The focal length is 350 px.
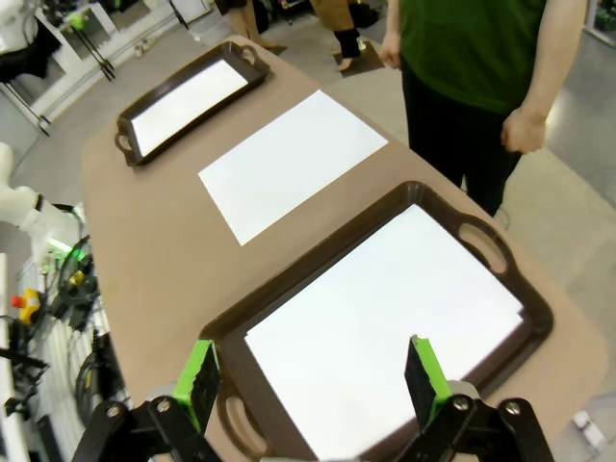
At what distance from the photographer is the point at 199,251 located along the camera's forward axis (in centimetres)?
55.6

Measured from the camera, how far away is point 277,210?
548 mm

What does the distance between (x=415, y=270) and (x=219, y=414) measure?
1.009 feet

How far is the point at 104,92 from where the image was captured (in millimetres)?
3297

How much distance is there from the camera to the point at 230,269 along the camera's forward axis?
0.522m

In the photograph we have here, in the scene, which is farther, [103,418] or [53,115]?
[53,115]

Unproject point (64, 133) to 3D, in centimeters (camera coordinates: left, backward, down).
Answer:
(282.5, -317.6, -124.3)

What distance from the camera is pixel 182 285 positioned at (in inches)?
21.06

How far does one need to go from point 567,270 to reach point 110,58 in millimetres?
4991

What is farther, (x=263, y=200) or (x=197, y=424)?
(x=263, y=200)

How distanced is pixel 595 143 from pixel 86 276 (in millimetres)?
2211

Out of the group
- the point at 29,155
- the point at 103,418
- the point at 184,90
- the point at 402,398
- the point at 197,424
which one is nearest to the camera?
the point at 103,418

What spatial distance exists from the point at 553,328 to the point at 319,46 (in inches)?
97.61

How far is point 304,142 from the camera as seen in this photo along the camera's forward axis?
1.978 ft

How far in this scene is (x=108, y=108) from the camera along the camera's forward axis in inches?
118.91

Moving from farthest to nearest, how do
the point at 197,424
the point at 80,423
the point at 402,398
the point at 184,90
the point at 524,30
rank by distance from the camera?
the point at 184,90, the point at 80,423, the point at 524,30, the point at 402,398, the point at 197,424

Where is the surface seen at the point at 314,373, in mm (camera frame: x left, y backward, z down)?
(-6, -406, 163)

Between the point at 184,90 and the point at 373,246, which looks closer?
the point at 373,246

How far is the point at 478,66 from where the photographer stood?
0.524 metres

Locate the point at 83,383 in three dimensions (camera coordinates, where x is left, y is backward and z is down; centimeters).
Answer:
(52.2, -63.4, 32.9)

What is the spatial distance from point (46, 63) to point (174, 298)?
4.545 m

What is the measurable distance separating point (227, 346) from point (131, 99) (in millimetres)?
3336

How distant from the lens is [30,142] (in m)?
3.482
